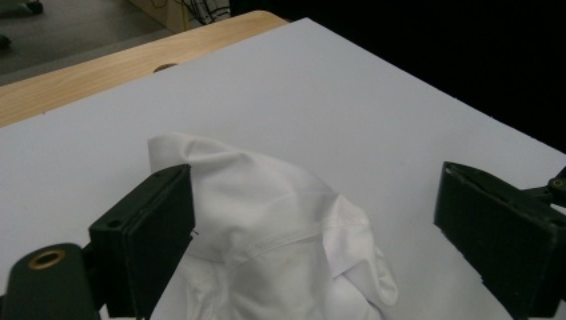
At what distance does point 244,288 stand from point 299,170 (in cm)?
7.2

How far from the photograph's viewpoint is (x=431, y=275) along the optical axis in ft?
0.736

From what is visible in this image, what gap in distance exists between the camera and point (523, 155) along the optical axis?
0.338 m

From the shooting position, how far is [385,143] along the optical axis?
0.316 m

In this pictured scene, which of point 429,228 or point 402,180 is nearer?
point 429,228

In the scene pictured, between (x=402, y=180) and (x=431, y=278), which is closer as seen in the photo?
(x=431, y=278)

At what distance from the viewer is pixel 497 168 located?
1.034ft

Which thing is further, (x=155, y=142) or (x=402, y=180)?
(x=402, y=180)

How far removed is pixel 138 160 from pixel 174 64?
0.185m

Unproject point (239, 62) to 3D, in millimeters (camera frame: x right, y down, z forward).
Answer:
(-55, -127, 377)

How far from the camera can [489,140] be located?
1.135ft

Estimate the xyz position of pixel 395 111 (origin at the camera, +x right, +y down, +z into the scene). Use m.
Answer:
(0.141, -0.060, 0.357)

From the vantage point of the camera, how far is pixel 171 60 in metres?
0.392

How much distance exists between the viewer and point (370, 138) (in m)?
0.319

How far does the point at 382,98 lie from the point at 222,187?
0.282 meters

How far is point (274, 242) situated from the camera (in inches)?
5.58

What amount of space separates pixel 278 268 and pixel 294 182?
0.049m
